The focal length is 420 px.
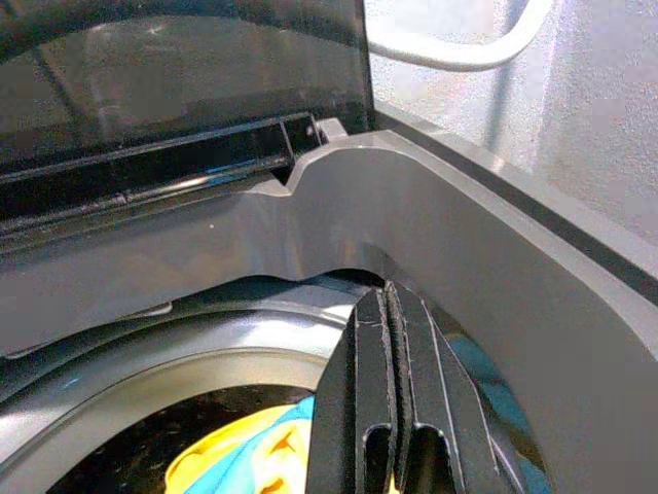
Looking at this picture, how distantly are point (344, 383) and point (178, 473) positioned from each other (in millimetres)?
330

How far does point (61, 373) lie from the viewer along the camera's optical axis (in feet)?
0.99

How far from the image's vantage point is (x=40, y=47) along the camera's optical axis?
0.667 ft

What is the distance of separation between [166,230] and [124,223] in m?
0.02

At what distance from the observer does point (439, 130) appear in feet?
0.80

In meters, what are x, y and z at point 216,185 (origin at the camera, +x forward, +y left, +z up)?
(0.245, 0.067, 0.035)

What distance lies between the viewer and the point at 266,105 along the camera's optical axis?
9.89 inches

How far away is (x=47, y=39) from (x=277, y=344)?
0.24 meters

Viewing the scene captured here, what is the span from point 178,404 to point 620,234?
0.34 m

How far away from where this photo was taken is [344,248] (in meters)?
0.27

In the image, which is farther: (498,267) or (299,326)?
(299,326)

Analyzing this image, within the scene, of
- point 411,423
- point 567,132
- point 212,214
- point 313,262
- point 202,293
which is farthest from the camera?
point 567,132

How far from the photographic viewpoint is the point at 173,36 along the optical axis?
22.3 cm

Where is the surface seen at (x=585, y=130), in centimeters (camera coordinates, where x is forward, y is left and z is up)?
(52.8, -32.4, 14.7)

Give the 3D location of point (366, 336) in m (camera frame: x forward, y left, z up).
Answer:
(0.085, -0.007, -0.018)

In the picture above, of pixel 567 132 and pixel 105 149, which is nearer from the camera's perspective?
pixel 105 149

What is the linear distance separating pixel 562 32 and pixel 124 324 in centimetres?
58.2

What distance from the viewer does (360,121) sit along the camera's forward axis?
10.62 inches

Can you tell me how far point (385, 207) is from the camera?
24.7 centimetres

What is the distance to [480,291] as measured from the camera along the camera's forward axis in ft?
0.66

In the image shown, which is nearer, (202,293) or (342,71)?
(342,71)

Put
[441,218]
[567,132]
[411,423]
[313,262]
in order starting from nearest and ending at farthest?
[411,423] < [441,218] < [313,262] < [567,132]

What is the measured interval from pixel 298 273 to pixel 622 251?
7.33 inches
